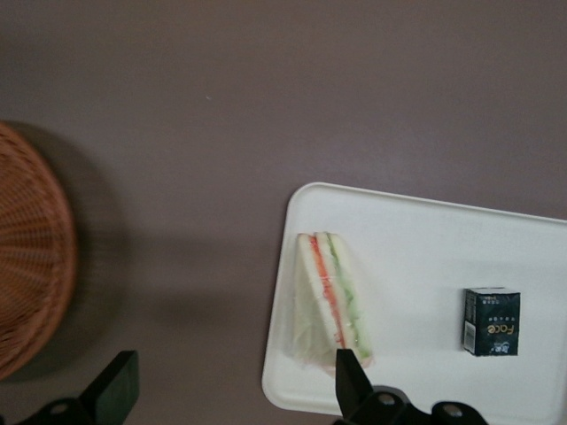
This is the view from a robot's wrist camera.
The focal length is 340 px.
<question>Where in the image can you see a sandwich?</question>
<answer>x=330, y=299</answer>
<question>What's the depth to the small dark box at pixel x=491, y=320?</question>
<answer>38 cm</answer>
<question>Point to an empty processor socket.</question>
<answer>Empty processor socket not visible</answer>
